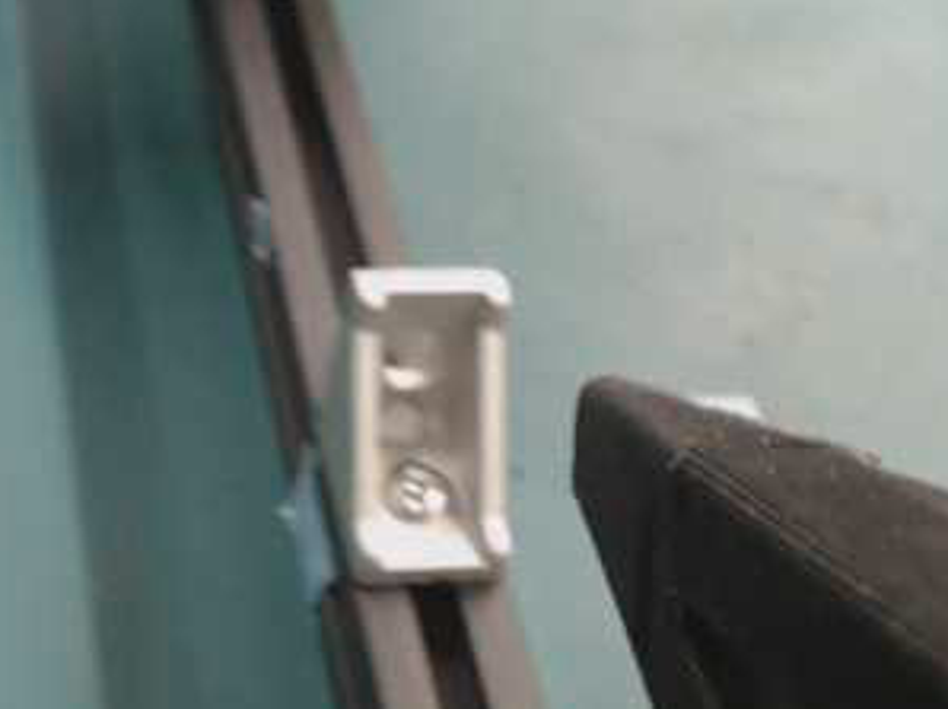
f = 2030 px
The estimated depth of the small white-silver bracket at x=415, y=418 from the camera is 256 millimeters.
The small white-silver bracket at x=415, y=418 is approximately 22 millimeters in width.
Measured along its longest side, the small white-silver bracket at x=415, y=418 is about 38 millimeters.
